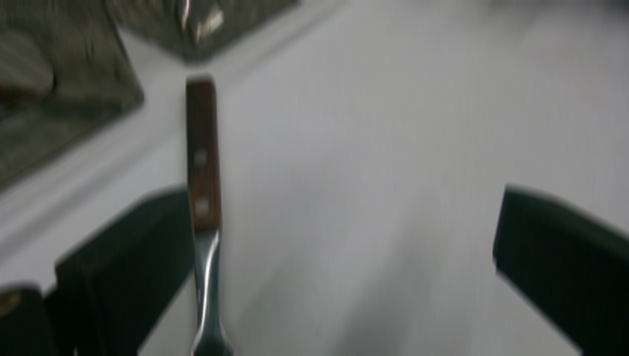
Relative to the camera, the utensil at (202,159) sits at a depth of 15.1 centimetres.
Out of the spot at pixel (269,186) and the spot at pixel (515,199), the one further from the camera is the spot at pixel (269,186).
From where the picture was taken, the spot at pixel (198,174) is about 14.6 centimetres away.
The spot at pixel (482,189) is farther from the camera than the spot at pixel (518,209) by 8.6 centimetres.
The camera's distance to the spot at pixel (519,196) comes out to 8.0 centimetres.
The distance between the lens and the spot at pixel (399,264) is 13.8 centimetres.
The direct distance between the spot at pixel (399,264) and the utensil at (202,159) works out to 10.1 centimetres.
